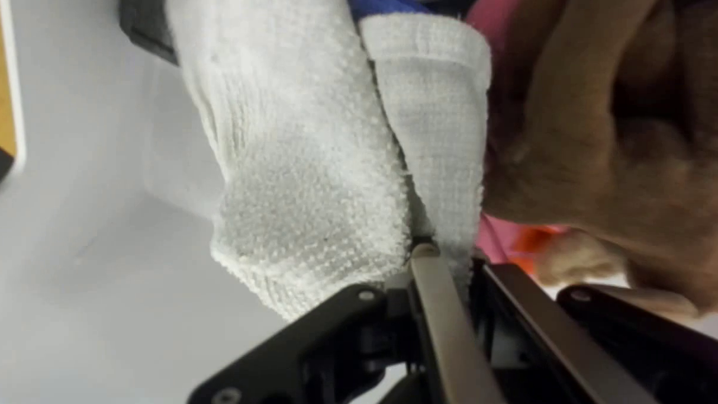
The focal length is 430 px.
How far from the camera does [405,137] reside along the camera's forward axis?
145 millimetres

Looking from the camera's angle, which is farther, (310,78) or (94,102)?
(94,102)

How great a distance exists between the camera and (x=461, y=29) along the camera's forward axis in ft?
0.462

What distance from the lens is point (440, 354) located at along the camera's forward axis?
8.8cm

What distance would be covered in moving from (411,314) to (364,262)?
3.8 centimetres

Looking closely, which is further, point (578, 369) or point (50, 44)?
point (50, 44)

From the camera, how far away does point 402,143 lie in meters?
0.145

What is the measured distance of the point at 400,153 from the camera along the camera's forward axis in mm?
148

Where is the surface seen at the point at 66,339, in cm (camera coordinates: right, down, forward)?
(-19.9, 9.3, 29.7)

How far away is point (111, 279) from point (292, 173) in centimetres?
23.0

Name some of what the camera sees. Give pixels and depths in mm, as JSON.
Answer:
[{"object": "towel", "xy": [303, 138], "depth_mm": 160}]

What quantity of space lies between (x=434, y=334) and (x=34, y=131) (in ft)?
0.681

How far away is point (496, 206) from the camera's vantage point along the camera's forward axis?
18.7 cm

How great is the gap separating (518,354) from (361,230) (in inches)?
2.58

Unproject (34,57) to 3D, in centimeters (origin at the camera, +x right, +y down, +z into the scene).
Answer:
(-13.1, -5.8, 17.7)

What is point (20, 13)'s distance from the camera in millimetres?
160

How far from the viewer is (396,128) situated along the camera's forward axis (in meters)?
0.146
